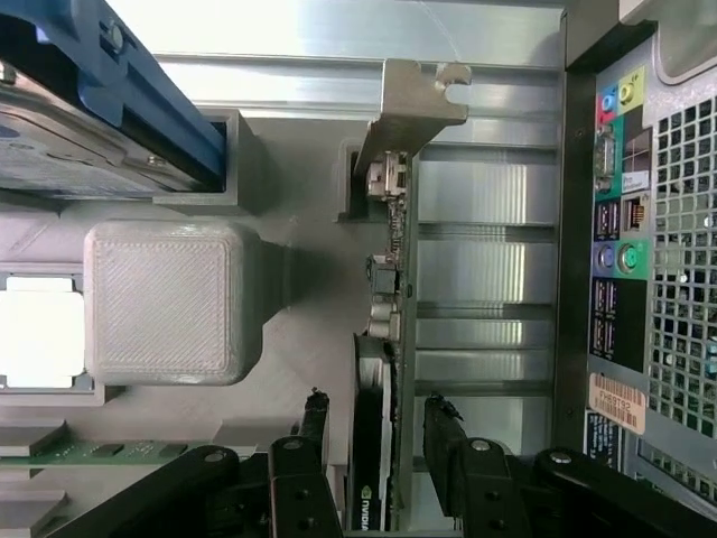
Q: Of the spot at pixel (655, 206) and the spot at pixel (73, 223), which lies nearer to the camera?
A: The spot at pixel (655, 206) is in front.
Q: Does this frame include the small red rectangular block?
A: No
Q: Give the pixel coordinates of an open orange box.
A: I don't see the open orange box anywhere in the frame.
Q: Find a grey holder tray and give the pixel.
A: (303, 224)
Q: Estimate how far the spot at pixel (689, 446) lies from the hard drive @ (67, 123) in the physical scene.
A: roughly 20.6 centimeters
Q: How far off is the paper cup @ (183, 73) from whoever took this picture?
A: I can't answer that: there isn't a paper cup in the photo.
